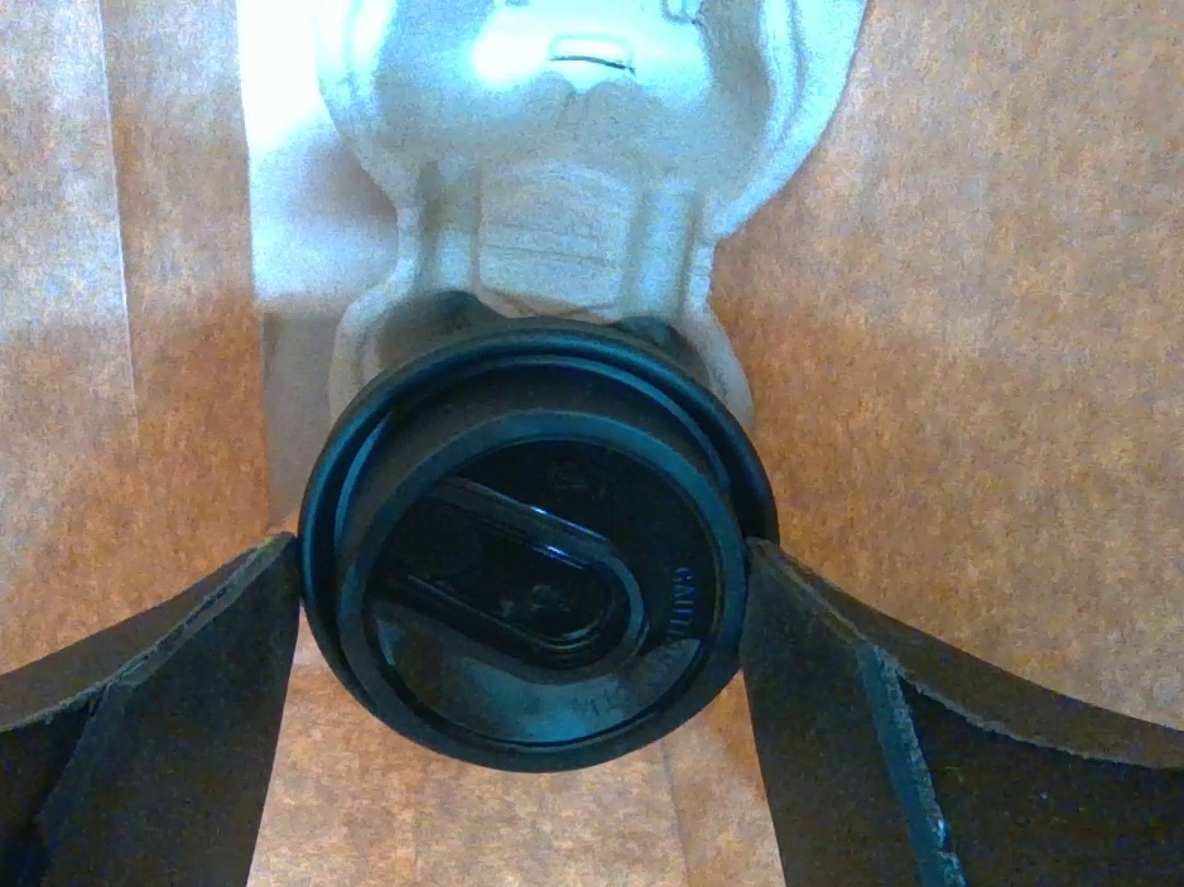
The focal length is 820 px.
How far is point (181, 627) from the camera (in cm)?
9.9
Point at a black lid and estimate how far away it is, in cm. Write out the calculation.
Pixel: (540, 500)
Edges: (467, 760), (597, 327)
Apparent span = √((597 - 467)² + (760 - 327)²) = 452 px
True span ≈ 8.1 cm
Distance = focal length × true span / apparent span = 820 × 8.1 / 452 = 14.7 cm
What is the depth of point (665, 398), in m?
0.138
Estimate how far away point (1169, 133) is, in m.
0.181
